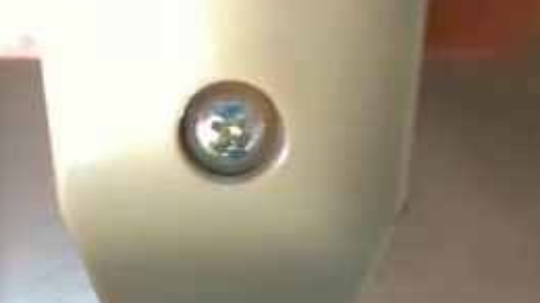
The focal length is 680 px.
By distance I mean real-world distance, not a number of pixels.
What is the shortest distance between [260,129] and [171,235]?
13mm

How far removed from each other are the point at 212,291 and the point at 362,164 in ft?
0.062

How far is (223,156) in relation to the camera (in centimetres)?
6.1

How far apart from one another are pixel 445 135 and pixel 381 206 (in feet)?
0.595

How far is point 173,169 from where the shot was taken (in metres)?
0.061

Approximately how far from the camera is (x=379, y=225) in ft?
0.215

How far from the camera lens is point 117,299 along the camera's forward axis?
66 mm

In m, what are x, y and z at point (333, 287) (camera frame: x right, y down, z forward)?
(0.006, 0.013, 0.066)

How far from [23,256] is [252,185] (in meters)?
0.189

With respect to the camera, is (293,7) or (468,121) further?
(468,121)

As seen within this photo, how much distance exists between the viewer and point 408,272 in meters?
0.236

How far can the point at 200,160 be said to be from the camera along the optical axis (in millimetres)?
61

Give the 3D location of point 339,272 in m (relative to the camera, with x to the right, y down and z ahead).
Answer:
(0.007, 0.012, 0.066)

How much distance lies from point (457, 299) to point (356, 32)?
0.644 feet

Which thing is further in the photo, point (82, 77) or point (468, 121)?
point (468, 121)

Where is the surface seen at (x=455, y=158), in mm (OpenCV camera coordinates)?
(64, 3, 239)

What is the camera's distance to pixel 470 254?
0.238 m

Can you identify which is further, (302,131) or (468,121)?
(468,121)

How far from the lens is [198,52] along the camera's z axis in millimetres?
59

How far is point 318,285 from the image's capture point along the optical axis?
0.066m

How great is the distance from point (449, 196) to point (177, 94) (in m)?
0.193
